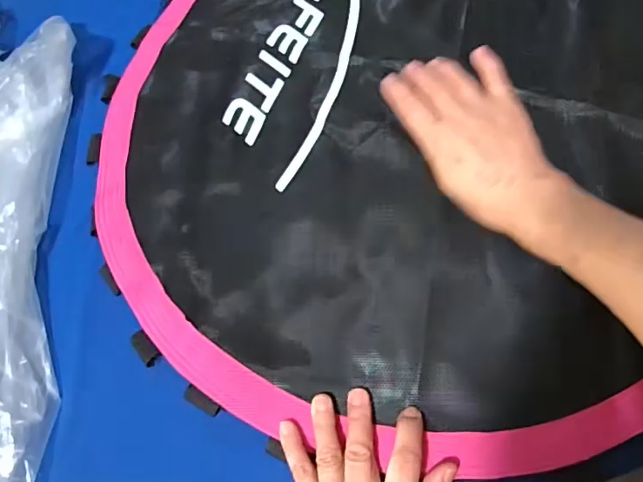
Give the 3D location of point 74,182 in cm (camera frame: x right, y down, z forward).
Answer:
(-26.9, -6.7, 53.3)

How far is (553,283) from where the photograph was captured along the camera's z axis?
38.5 centimetres

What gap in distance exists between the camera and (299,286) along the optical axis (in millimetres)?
440

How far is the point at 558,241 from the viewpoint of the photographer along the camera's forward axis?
34.6cm

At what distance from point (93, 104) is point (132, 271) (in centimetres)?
22.8

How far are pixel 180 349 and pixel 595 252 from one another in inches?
13.13

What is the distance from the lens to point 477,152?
38.6cm

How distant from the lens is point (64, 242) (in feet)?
1.699

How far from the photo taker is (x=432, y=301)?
410 millimetres

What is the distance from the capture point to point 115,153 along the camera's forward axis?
53.7cm

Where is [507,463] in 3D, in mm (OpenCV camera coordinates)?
(135, 166, 357)

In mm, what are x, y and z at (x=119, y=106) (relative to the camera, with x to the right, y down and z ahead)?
(-232, -152, 562)

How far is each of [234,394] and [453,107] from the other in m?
0.285

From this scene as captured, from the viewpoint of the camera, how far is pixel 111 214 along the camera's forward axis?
50.6cm

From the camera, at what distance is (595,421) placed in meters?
0.352
